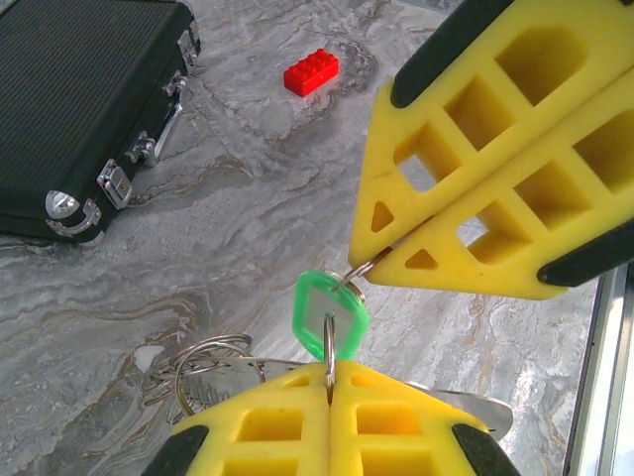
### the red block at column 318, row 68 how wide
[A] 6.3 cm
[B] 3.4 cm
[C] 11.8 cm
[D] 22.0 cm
[B] 3.4 cm

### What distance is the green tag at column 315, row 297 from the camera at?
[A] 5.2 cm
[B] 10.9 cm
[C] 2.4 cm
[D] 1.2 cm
[B] 10.9 cm

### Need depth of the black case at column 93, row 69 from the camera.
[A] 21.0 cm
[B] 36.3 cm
[B] 36.3 cm

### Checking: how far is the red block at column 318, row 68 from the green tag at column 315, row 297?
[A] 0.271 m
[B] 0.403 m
[B] 0.403 m

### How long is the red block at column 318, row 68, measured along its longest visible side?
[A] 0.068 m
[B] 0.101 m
[A] 0.068 m

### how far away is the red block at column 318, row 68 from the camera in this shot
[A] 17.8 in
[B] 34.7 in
[A] 17.8 in

